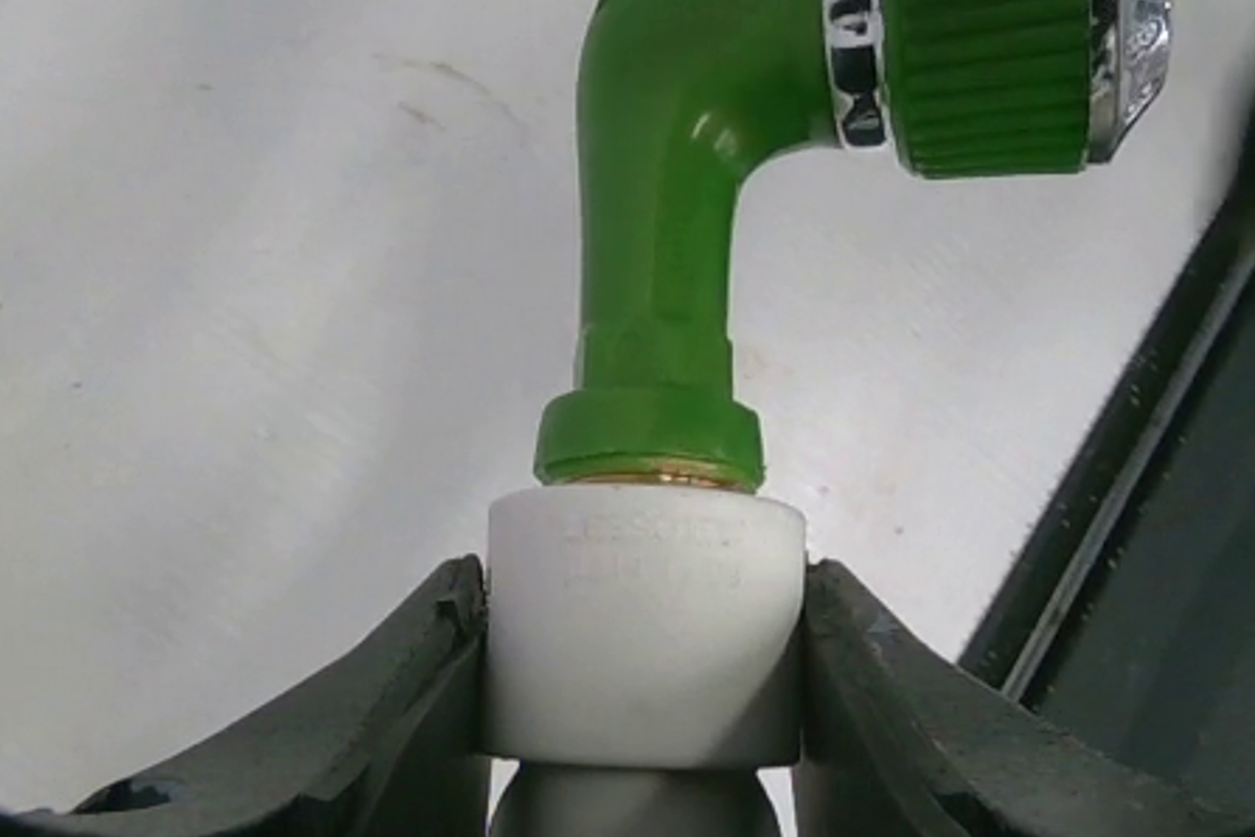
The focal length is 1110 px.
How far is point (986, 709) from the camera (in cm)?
9.3
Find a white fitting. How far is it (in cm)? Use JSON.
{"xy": [644, 602], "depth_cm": 11.4}
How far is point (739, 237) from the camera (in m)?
0.34
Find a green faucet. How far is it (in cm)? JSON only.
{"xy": [970, 21], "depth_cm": 11.9}
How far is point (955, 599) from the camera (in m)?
0.36
